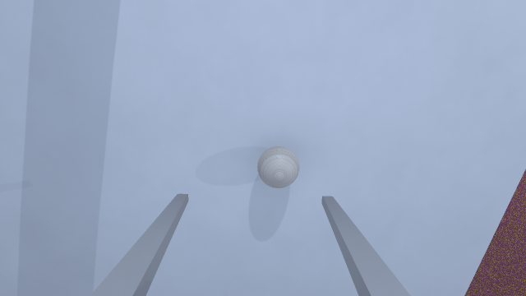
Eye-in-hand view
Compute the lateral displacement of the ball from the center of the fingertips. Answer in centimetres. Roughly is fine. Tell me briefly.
Roughly 2 cm to the right.
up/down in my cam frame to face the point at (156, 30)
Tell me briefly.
Up.
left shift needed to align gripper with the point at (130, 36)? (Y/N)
Y
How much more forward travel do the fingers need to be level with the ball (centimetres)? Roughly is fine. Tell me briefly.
About 9 cm.
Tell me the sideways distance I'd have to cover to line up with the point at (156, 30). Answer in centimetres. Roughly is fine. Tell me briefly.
Close to 9 cm to the left.
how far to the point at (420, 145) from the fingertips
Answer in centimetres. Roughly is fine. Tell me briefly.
Roughly 22 cm.
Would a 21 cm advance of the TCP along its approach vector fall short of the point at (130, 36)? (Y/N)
N
